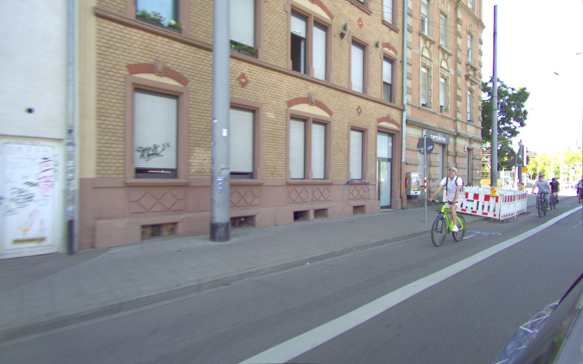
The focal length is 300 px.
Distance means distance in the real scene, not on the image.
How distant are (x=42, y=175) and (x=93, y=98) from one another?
1.68 meters

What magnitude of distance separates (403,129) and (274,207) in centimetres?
804

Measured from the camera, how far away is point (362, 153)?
1215cm

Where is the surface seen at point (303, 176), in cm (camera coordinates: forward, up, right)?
(998, 6, 52)

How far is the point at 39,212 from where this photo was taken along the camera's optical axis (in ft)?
18.2

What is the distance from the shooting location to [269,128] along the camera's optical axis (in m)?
8.83

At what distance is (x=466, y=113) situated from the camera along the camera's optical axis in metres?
18.6

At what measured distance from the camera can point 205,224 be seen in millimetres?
7430

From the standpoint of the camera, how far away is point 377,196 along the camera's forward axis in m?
12.5

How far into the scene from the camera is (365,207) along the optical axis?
39.3ft

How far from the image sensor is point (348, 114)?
36.8 ft

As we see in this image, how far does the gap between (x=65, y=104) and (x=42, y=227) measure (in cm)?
224

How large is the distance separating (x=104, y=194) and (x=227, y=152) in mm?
3066

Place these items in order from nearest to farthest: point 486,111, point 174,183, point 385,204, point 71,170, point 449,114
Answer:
point 71,170, point 174,183, point 385,204, point 449,114, point 486,111

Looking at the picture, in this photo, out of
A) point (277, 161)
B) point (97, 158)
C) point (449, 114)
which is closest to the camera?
point (97, 158)

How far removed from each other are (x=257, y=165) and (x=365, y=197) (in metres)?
5.32

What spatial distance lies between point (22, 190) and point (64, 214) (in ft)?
2.50

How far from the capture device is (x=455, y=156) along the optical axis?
1786 cm

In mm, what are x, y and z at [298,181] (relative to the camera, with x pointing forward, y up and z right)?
(9445, -86, 325)

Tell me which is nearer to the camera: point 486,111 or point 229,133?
point 229,133

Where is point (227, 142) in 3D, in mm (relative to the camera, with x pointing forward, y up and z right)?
(8138, 928, -1631)

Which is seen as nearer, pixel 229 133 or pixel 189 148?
pixel 189 148

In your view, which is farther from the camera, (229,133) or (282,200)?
(282,200)
